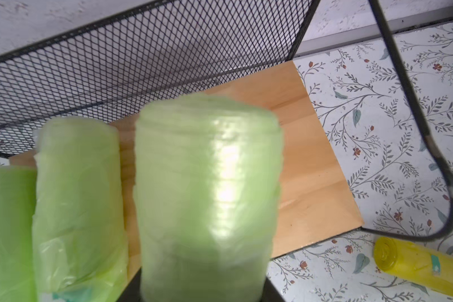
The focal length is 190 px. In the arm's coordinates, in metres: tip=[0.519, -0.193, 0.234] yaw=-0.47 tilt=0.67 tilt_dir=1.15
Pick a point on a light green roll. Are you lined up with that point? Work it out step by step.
Light green roll: pixel (77, 228)
Going straight down, the gripper lands at: (210, 221)
Gap right in the picture ≈ -0.077 m
Gap up in the picture ≈ 0.016 m, after correcting for the viewing angle (in raw pixels, the point is below the landing spot)
Picture right, in the arm's axes = (cos(yaw), sin(yaw)) = (cos(-0.47), sin(-0.47)) = (0.892, -0.453)
Picture up, in the arm's axes = (-sin(yaw), cos(yaw)) = (0.453, 0.892)
Move = gap right * picture right + gap up * picture up = -0.077 * (0.892, -0.453) + 0.016 * (0.453, 0.892) = (-0.061, 0.049) m
Target = tip + move = (0.519, -0.193) + (-0.061, 0.049) = (0.458, -0.144) m
Length of the move = sqrt((-0.061)^2 + 0.049^2) = 0.078 m
Lined up (within 0.02 m)? 0.078 >= 0.02, so no
